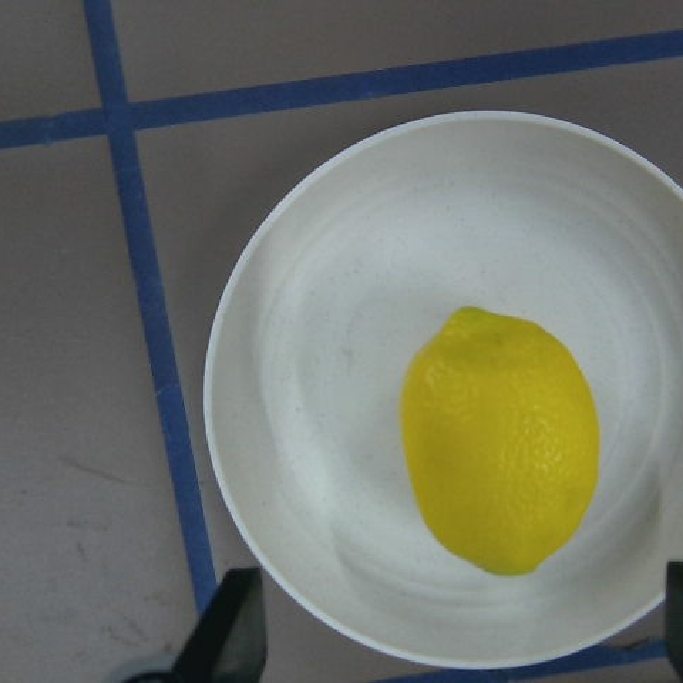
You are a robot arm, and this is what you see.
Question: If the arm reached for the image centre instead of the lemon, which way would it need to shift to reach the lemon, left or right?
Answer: Right.

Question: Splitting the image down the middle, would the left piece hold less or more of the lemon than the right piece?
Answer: Less.

